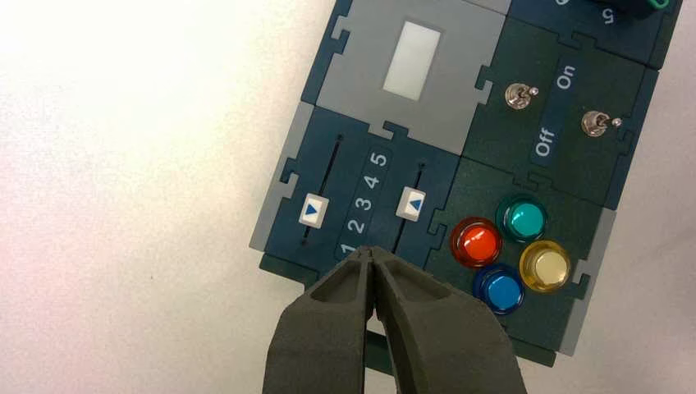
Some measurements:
Prompt: Straight-line distance, pixel [551, 130] to pixel [338, 207]? (in metres) Round it.
Response: 0.15 m.

Prompt: Work out how far pixel [338, 207] is from the camera's viewpoint. (in metres) Round it.
Response: 0.23 m.

Prompt: How long would a straight line from pixel [500, 255] to pixel [311, 360] be? (in metres) Round it.
Response: 0.19 m.

Prompt: What's the distance from my viewpoint to pixel [476, 277]? (in metres) Round it.
Response: 0.23 m.

Prompt: From this vantage point, how far off is pixel [408, 186]? (in metres) Round it.
Response: 0.23 m.

Prompt: Checking: how far is pixel [311, 360] from my camera right now? (in metres) Round it.
Response: 0.07 m.

